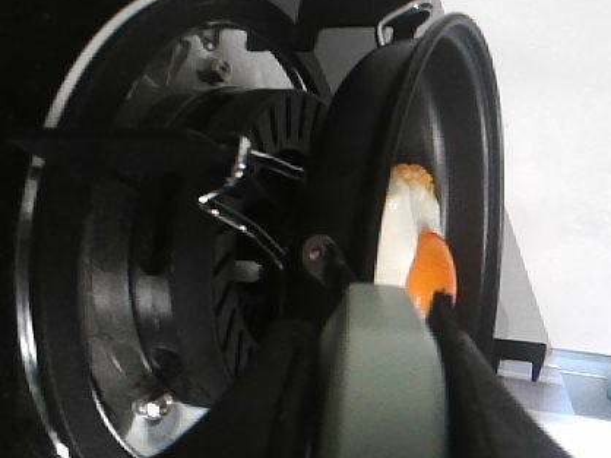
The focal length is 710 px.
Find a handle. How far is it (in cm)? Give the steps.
Pixel: (372, 438)
Opposite edges: (319, 437), (447, 452)
Apparent size = sqrt((447 - 319)^2 + (452 - 437)^2) = 129 px
Actual size ≈ 1.7 cm
Distance from the camera = focal length * actual size / apparent size = 710 * 1.7 / 129 = 9.4 cm
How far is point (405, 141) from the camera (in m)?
0.263
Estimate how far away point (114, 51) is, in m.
0.196
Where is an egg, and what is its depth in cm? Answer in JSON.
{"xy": [410, 212], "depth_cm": 24.2}
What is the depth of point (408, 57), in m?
0.193
